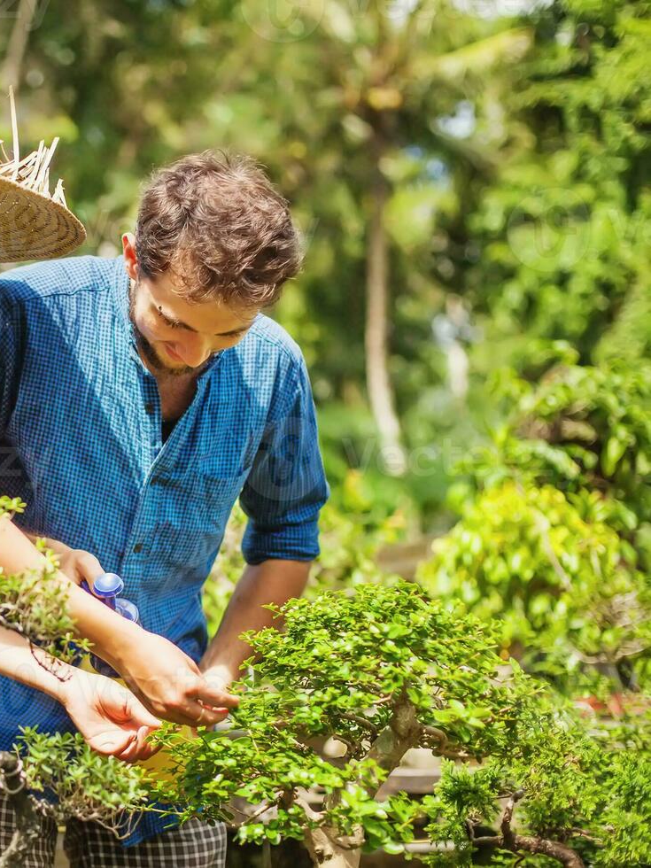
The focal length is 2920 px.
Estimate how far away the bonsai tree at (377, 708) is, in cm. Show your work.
Edges: (171, 748), (513, 748)
Physical size ≈ 32.7 cm
Apparent size = 513 - 171 = 342 px
Distance = focal length * physical size / apparent size = 2920 * 32.7 / 342 = 279.2 cm
